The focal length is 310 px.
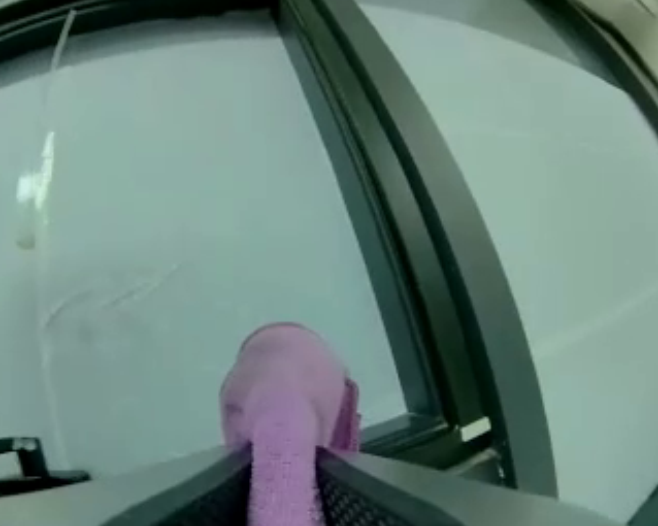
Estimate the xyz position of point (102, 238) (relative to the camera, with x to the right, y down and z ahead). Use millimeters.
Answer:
(-272, -35, 322)

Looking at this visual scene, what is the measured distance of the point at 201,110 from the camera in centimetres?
41.5

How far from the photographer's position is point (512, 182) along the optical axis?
1.661 feet

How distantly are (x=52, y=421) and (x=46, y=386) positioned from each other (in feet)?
0.13

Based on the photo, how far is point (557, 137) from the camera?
60.9cm

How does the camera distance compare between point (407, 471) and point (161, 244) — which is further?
point (161, 244)

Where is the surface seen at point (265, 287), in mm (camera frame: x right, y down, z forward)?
(-72, 28, 346)

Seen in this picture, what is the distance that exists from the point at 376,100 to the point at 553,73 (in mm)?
798

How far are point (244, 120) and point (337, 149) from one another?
0.477ft

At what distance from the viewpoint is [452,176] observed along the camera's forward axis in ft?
1.08

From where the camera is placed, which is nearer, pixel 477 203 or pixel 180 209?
pixel 180 209

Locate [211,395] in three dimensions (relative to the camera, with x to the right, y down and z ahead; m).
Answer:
(-0.122, 0.137, 0.292)

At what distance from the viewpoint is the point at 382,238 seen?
1.079 feet

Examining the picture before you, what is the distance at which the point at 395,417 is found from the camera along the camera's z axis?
325mm

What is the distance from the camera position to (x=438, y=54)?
0.60 m

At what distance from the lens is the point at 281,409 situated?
3.95 inches

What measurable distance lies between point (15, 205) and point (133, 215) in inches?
7.50

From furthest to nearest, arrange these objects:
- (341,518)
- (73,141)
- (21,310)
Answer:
(73,141), (21,310), (341,518)

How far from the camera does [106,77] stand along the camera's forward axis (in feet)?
1.33

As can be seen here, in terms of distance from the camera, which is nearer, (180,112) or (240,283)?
(240,283)

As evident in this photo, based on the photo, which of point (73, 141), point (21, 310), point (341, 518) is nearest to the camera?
point (341, 518)

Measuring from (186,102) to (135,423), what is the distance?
1.439 ft

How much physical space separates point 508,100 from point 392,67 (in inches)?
15.18
